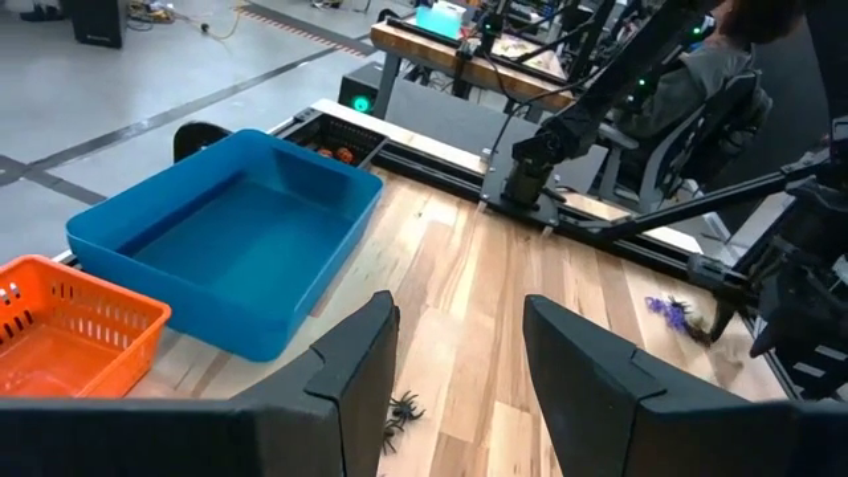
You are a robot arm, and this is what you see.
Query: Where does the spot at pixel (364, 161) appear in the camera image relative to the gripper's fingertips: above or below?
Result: above
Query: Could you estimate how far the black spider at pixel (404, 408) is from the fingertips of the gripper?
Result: 0.270 meters
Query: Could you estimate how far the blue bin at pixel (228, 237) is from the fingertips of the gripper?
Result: 0.407 meters
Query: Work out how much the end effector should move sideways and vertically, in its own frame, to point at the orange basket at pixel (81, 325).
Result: 0.268 meters left / 0.111 meters down
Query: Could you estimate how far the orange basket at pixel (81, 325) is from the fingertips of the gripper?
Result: 0.341 meters
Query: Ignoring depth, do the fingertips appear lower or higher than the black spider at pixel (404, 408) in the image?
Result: higher
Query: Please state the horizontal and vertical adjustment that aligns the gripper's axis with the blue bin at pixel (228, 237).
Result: 0.221 meters left / 0.095 meters down
